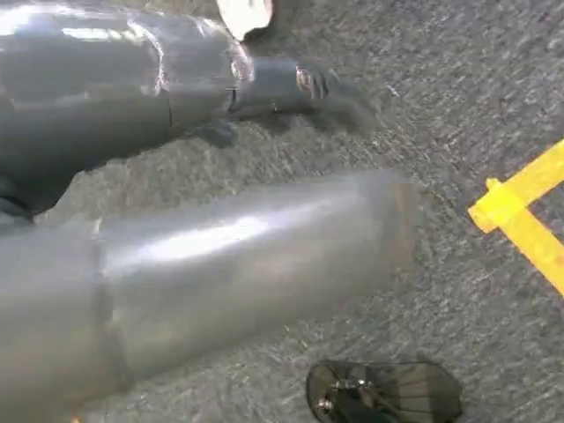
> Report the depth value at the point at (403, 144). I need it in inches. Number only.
23.1
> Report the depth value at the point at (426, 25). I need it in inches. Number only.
23.4
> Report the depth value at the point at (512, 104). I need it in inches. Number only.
20.7
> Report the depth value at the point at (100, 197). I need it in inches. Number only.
34.4
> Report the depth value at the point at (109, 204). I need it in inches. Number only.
33.8
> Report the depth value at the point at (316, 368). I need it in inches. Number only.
22.9
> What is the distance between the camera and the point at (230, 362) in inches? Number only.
26.5
